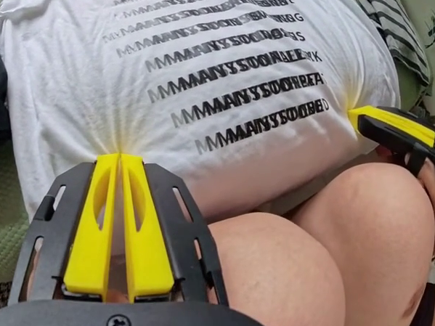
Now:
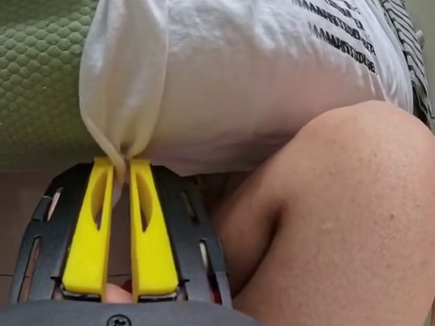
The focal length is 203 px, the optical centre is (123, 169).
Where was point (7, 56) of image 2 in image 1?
[0, 246]
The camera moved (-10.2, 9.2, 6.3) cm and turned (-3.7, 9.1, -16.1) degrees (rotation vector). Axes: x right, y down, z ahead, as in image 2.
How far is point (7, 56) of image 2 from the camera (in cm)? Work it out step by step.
Same point in image 1: (0, 246)
Lens distortion: too large to triangulate
Depth by eye ≈ 9.6 cm
